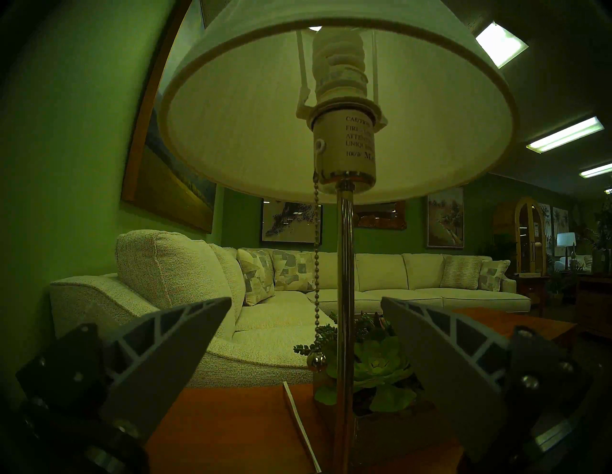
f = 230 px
Camera-to-pixel (431, 248) range? Answer in a sentence.

The camera is 3225 mm from pixel (431, 248).

Nearer to camera: pixel (460, 242), or pixel (331, 252)? Answer in a sentence.

Pixel (331, 252) sits closer.

Please compare pixel (161, 425) and pixel (117, 173) and say which is nearer to the camera. Answer in a sentence.

Pixel (161, 425) is nearer the lens.

Estimate depth: pixel (254, 166). Answer in a sentence.

I'd estimate 229 mm.

Quick one: depth of pixel (370, 120)? Answer in a sentence.

It's 161 mm away.

